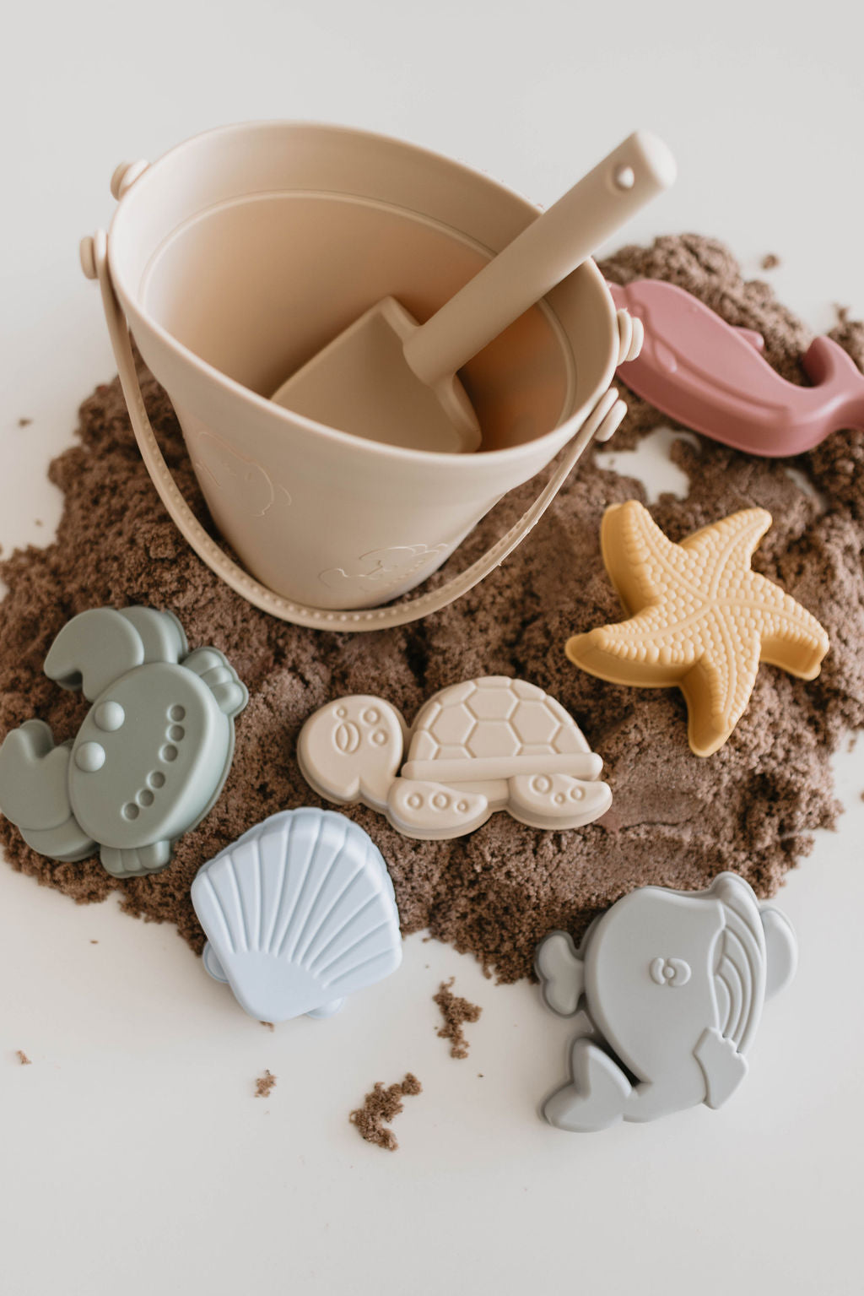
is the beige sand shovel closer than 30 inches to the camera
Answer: Yes.
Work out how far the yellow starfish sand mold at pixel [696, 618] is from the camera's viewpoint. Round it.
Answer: 20 inches.
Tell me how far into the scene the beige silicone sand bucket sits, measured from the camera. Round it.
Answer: 20 inches.
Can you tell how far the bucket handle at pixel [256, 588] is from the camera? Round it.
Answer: 20 inches.
